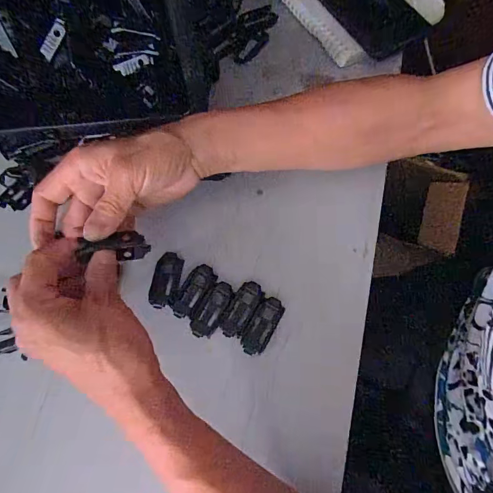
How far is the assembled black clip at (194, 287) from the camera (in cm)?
32.1
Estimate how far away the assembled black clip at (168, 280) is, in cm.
31.7
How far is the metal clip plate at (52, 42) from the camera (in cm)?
34.2
